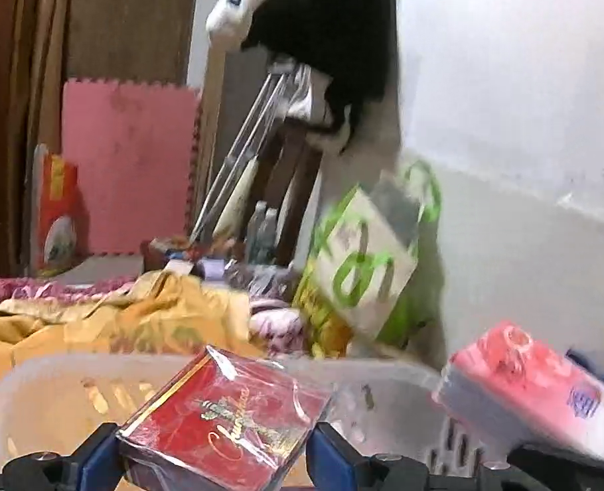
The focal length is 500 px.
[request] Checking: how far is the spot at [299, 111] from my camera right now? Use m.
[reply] 1.370
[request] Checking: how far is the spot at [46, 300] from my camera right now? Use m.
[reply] 0.996
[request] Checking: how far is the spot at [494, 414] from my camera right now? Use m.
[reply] 0.164
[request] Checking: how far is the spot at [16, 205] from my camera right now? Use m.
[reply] 2.032
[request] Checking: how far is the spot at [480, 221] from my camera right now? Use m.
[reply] 0.954
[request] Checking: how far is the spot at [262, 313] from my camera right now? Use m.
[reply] 1.057
